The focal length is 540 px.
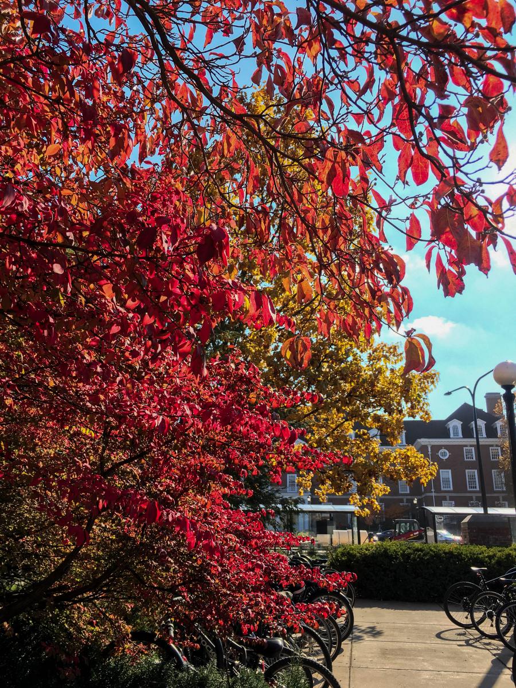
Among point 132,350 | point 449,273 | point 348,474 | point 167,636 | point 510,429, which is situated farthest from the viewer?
point 348,474

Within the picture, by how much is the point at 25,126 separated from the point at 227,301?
2.13 metres

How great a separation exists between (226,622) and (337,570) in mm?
11781

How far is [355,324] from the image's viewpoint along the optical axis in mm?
3842

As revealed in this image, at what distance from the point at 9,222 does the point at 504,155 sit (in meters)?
2.57

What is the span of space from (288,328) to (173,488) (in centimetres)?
177

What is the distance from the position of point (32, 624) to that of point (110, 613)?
3.96 ft

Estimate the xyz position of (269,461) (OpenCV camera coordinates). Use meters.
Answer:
(0.12, 1.25, 5.75)

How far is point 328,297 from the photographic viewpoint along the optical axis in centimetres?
380

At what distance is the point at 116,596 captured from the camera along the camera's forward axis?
15.5ft

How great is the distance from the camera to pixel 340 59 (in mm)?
3248

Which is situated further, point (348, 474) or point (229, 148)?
point (348, 474)

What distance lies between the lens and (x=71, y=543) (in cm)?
482

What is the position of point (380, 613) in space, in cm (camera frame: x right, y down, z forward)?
(283, 623, 1256)

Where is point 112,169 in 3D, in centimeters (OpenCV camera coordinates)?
(-136, -164, 509)

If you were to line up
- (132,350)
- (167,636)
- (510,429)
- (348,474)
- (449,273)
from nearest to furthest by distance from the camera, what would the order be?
(449,273) → (132,350) → (167,636) → (510,429) → (348,474)

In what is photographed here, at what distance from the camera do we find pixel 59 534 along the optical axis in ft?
15.8

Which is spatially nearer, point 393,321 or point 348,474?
point 393,321

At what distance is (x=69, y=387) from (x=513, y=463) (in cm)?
926

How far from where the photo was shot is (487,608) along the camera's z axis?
33.4ft

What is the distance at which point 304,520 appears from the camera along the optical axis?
123ft

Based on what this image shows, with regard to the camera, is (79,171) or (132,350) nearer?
(132,350)

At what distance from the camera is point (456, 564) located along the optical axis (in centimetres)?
1452
